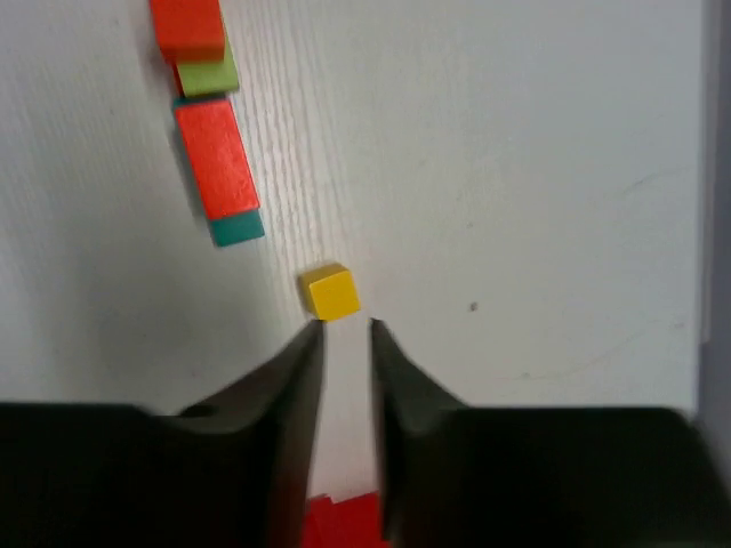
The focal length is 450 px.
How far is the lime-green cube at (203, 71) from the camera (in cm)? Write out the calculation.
True size ≈ 2.5 cm
Edge pixels: (180, 78), (235, 63)
Size in pixels = √((235 - 180)² + (78 - 63)²) = 57 px
Distance = focal length × true size / size in pixels = 450 × 2.5 / 57 = 19.7 cm
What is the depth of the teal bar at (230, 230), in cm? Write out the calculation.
True size ≈ 2.6 cm
Edge pixels: (211, 235), (261, 223)
Size in pixels = √((261 - 211)² + (235 - 223)²) = 51 px
Distance = focal length × true size / size in pixels = 450 × 2.6 / 51 = 22.9 cm
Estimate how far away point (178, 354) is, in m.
0.246
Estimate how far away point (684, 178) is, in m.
0.342
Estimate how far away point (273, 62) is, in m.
0.235
